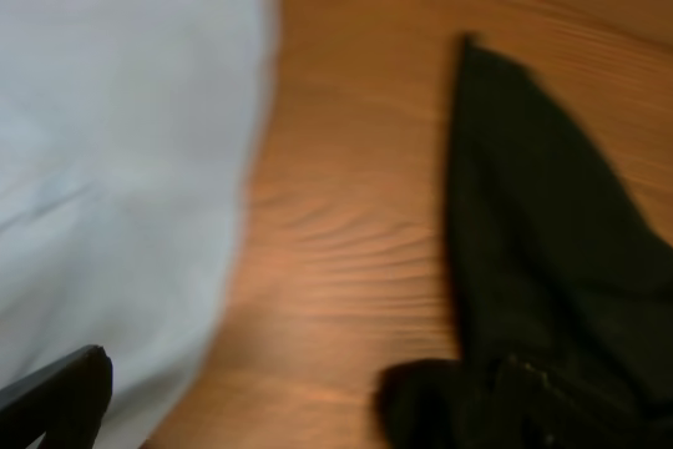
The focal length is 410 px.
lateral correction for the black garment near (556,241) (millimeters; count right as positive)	206
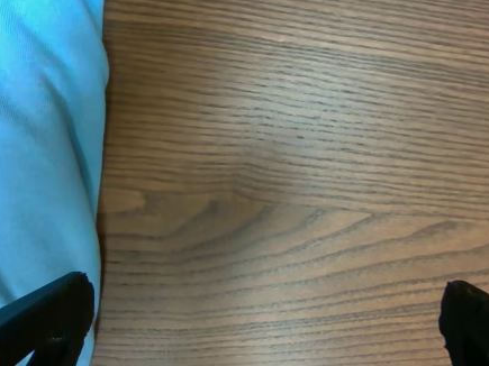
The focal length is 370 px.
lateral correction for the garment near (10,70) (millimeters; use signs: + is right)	-119
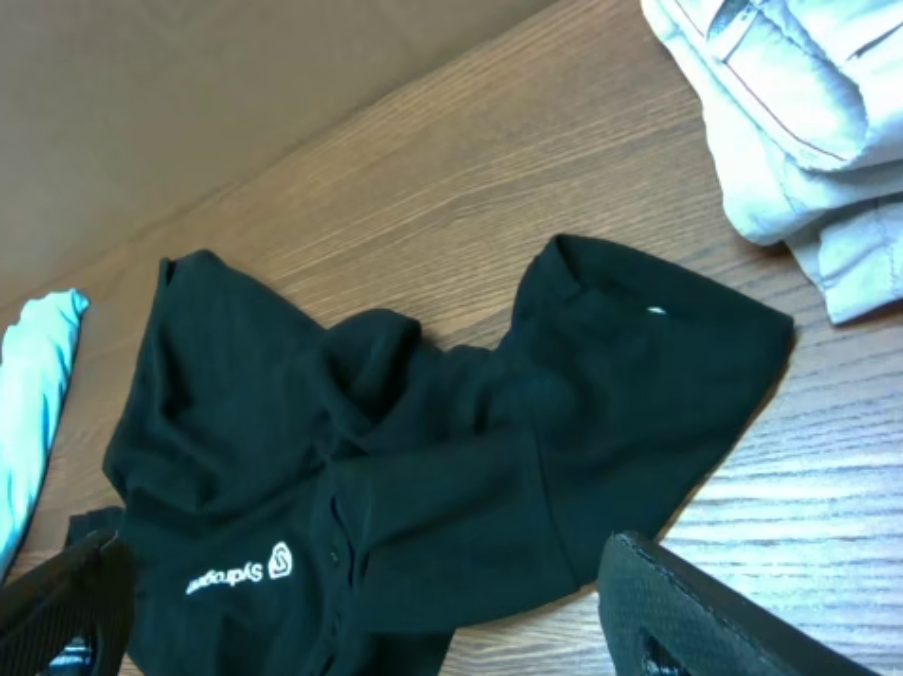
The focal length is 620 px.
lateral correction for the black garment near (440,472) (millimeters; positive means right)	36
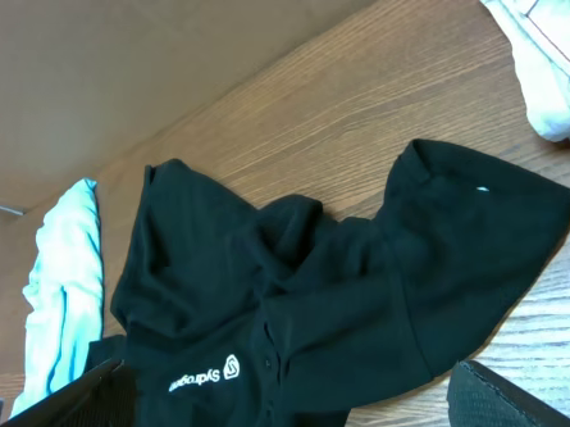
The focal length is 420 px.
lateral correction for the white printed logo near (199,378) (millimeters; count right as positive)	-93
